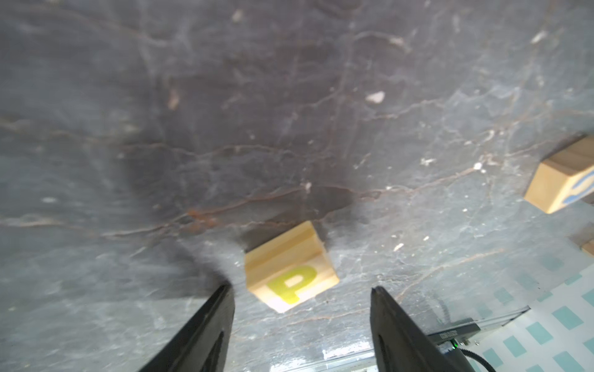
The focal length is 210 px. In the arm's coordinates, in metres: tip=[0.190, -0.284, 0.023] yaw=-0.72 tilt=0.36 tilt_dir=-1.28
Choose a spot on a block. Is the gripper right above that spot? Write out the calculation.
Block: at (289, 270)
Where the gripper would land: (293, 275)
Error right in the image ≈ -0.004 m
Error up in the image ≈ 0.027 m
Image right, in the arm's axes = (cos(yaw), sin(yaw)) = (cos(-0.72), sin(-0.72)) = (0.752, -0.659)
Image up, in the arm's axes = (-sin(yaw), cos(yaw)) = (0.659, 0.752)
Move = error right × image right + error up × image up = -0.004 × (0.752, -0.659) + 0.027 × (0.659, 0.752) = (0.015, 0.023) m
New position = tip + move = (0.190, -0.284) + (0.015, 0.023) = (0.205, -0.261) m
Distance to move = √(0.015² + 0.023²) = 0.027 m
Lined up (within 0.02 m)? 0.027 ≥ 0.02, so no
